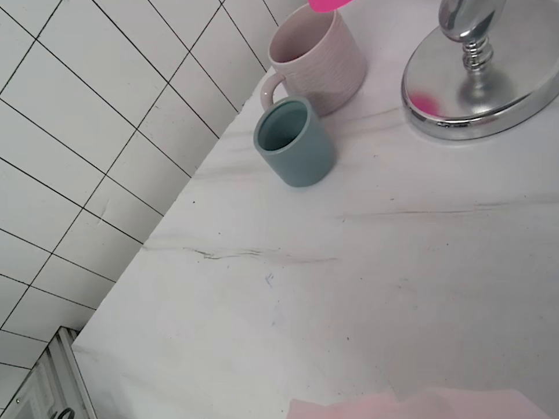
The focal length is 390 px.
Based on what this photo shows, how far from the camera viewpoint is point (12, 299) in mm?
536

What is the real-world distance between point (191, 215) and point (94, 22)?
26.4 cm

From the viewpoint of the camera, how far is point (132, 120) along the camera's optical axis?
57.9cm

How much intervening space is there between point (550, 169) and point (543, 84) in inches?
2.89

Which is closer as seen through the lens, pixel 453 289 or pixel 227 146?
pixel 453 289

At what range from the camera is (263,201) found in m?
0.516

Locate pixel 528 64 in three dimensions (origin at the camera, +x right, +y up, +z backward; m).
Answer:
(0.223, 0.120, -0.403)

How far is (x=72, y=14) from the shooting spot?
0.486 metres

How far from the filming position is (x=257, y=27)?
67.4 cm

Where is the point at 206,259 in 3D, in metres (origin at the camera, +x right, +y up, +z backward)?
(-0.101, -0.065, -0.518)

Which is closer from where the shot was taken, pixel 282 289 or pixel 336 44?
pixel 282 289

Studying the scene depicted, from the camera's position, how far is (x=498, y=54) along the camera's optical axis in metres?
0.424

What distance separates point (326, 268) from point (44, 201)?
0.404m

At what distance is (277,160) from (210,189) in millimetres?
171

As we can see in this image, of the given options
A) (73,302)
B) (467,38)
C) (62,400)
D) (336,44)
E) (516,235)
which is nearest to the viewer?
(516,235)

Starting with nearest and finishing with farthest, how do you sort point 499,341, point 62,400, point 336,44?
point 499,341
point 336,44
point 62,400

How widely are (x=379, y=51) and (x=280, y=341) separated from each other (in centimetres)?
36.6

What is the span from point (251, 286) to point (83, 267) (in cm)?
31.5

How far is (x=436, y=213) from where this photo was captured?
39.5 cm

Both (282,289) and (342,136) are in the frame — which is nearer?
(282,289)

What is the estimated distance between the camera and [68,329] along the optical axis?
613 mm

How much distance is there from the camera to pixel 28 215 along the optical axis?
1.693 ft

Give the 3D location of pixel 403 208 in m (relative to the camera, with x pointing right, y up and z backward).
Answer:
(0.122, -0.001, -0.414)
